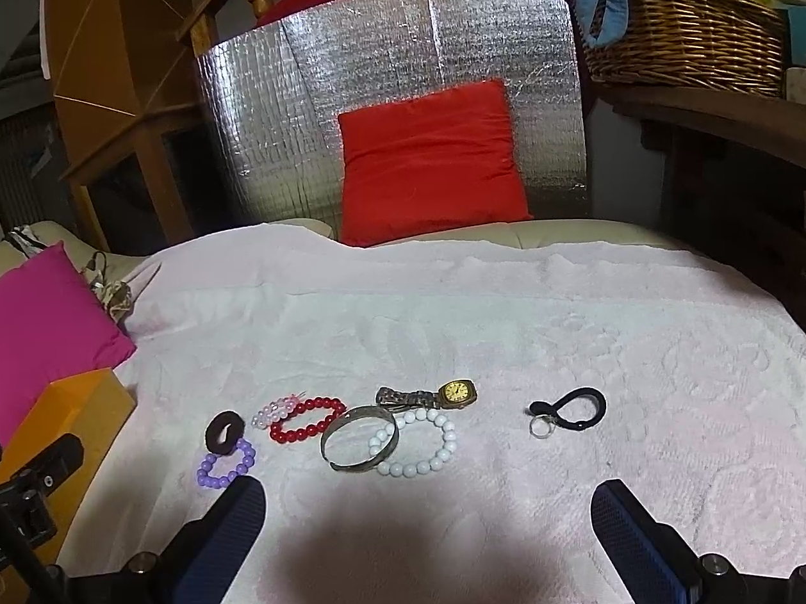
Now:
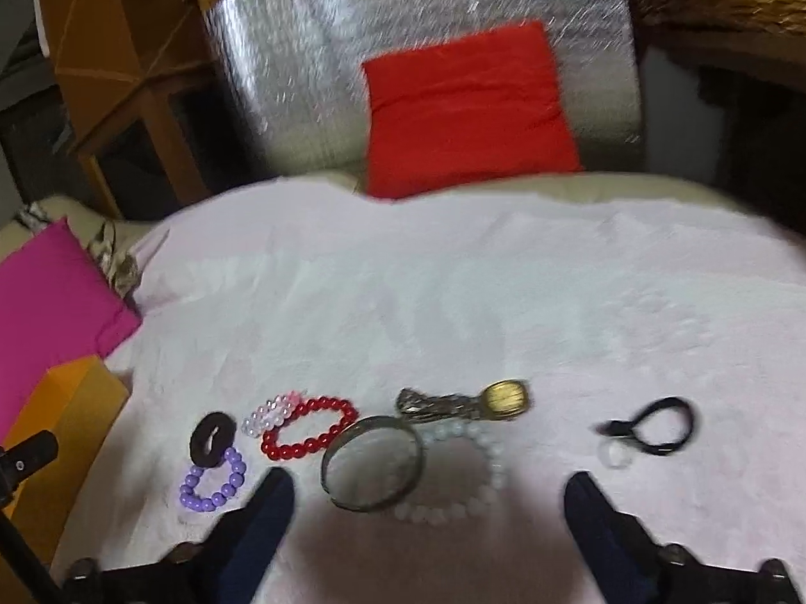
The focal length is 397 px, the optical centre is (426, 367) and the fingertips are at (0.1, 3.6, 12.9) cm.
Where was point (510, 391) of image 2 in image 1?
[460, 387]
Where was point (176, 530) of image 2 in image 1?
[195, 503]
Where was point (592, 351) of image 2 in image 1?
[524, 359]
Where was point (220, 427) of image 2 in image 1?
[232, 422]
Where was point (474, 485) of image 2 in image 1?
[435, 450]
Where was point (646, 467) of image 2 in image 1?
[564, 437]
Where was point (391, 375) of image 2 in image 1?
[371, 380]
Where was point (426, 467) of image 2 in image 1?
[400, 440]
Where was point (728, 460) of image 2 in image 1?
[632, 431]
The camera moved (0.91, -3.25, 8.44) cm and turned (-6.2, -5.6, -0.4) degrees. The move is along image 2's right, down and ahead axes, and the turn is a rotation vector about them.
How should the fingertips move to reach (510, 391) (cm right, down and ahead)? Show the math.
In image 1: (460, 387)
Lens distortion: small
With the camera's turn undone = (460, 387) rotated by (6.2, 5.6, 0.4) degrees = (500, 344)
Parallax in y = 344 - 391 = -47 px
Pixels from centre = 344 - 367 = -23 px
Depth = (focal length * move down - pixels from centre * move ahead) / parallax = (397 * (-3.25) - (-23) * 8.44) / (-47) = (-1290.25 - (-194.12)) / (-47) = -1096.13 / (-47) = 23.3 cm
Right of the camera ~ 5.1 cm
Down from the camera ~ 1.5 cm
Offset = (right, down, depth) - fingertips = (5.1, 1.5, 23.3) - (0.1, 3.6, 12.9) = (5.0, -2.1, 10.4) cm
Between the fingers? no
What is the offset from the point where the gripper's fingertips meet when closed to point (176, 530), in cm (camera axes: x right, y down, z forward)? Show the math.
In image 1: (195, 503)
Lens distortion: too large to triangulate
Depth ~ 22.1 cm
Right of the camera ~ -17.6 cm
Down from the camera ~ 11.5 cm
Offset = (right, down, depth) - fingertips = (-17.6, 11.5, 22.1) - (0.1, 3.6, 12.9) = (-17.7, 7.9, 9.2) cm
Between the fingers? no
